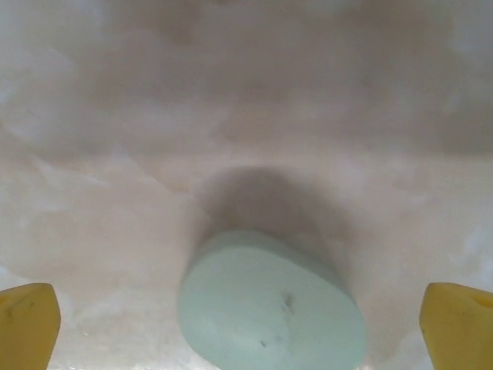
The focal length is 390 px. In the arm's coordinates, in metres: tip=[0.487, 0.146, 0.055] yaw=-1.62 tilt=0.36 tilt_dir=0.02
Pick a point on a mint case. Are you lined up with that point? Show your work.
Mint case: pixel (270, 310)
Where the gripper would land: (241, 274)
Error right in the image ~ 0.009 m
Error up in the image ~ -0.011 m
Image right, in the arm's axes = (cos(yaw), sin(yaw)) = (cos(-1.62), sin(-1.62)) = (-0.049, -0.999)
Image up, in the arm's axes = (-sin(yaw), cos(yaw)) = (0.999, -0.049)
Move = error right * image right + error up * image up = 0.009 * (-0.049, -0.999) + (-0.011) * (0.999, -0.049) = (-0.011, -0.008) m
Goal = tip + move = (0.487, 0.146) + (-0.011, -0.008) = (0.476, 0.138) m
Distance to move = sqrt((-0.011)**2 + (-0.008)**2) = 0.014 m
Lined up (within 0.02 m)? 0.014 < 0.02, so yes
